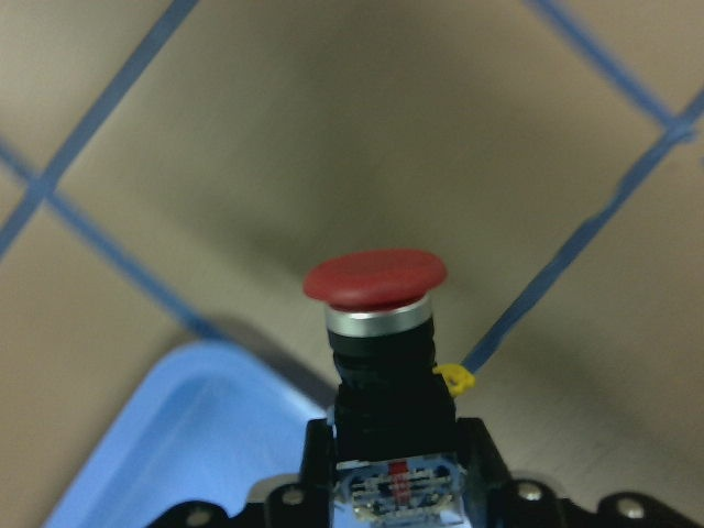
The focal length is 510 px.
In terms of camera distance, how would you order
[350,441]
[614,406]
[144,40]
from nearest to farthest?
[350,441] → [144,40] → [614,406]

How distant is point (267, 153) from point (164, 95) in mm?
61

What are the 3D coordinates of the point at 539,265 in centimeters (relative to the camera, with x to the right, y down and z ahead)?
(10.0, 0.0, 27.7)

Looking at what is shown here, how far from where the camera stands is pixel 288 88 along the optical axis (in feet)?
0.88

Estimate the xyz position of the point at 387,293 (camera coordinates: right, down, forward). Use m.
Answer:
(0.008, 0.007, 0.126)

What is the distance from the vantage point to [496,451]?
13.4cm

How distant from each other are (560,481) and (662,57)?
0.24 meters

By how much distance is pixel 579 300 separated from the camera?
0.28 meters

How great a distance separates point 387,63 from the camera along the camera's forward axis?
0.872 feet

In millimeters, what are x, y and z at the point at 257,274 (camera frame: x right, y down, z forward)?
(-53, 5, 276)

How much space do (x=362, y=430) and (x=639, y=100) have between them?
0.782 ft

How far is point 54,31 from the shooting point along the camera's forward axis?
0.26 metres

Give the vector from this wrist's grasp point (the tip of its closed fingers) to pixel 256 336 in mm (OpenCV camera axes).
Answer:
(-66, -19, 119)

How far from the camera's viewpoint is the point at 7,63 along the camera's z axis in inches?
10.37

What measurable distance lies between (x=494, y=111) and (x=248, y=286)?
161mm

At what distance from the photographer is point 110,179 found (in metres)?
0.27

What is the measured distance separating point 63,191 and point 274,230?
11.4 cm

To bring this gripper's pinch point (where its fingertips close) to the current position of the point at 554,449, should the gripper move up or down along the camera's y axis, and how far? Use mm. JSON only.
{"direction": "down", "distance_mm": 46}

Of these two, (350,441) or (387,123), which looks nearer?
(350,441)

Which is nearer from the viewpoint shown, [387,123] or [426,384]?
[426,384]

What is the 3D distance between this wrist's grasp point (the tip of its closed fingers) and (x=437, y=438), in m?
0.03

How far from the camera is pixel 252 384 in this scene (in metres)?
0.25

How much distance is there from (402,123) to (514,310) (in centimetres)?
11.8

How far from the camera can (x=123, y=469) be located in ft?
0.86

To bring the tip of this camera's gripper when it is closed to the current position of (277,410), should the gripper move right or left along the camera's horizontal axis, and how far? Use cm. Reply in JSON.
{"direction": "left", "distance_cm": 5.1}

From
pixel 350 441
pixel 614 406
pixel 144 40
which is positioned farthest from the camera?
pixel 614 406

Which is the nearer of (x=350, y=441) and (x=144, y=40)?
(x=350, y=441)
